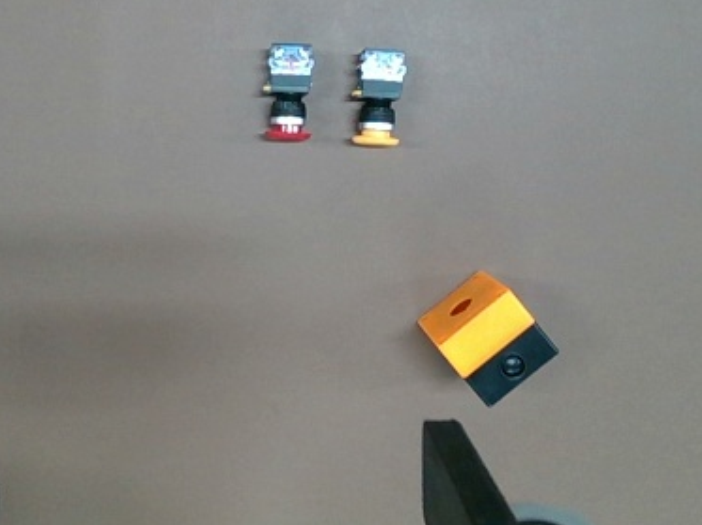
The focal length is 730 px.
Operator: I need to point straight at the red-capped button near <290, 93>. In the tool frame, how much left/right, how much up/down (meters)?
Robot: It's 0.043 m to the right and 0.072 m up.
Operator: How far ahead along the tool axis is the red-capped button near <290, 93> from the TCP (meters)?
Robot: 0.438 m more.
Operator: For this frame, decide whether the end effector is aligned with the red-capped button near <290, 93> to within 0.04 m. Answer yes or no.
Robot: No
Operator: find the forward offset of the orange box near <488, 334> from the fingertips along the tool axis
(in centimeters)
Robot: 37.9 cm more.
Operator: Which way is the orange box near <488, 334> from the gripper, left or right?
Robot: Right!
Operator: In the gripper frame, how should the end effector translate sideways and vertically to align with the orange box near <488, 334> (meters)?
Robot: In the tool frame, pointing the fingers straight at the orange box near <488, 334> calls for a shift of 0.191 m to the right and 0.110 m down.
